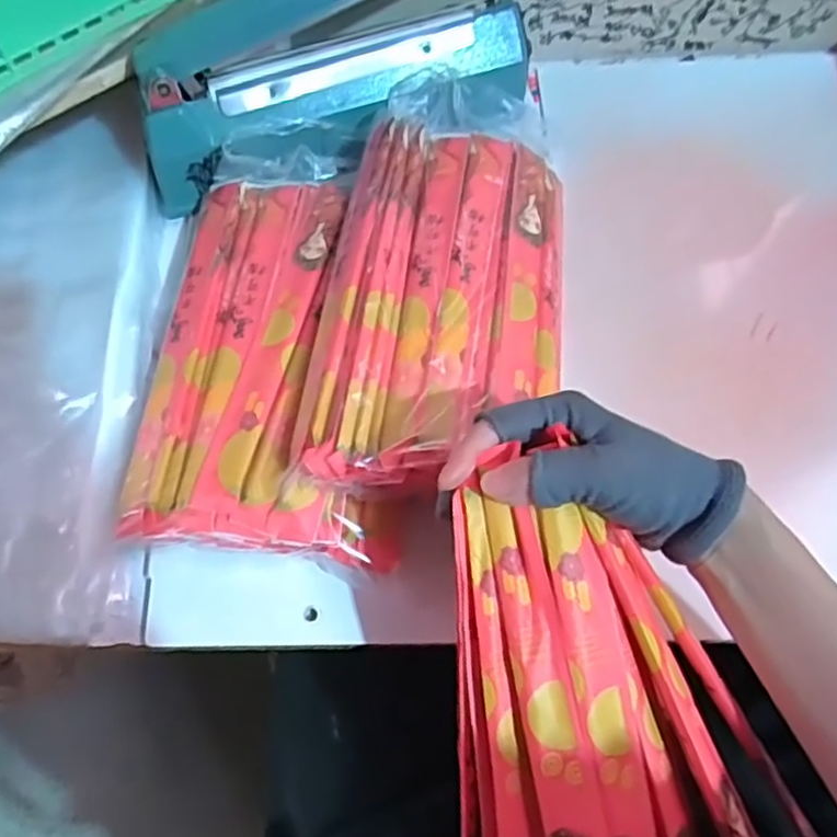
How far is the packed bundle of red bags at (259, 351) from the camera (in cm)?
47.8
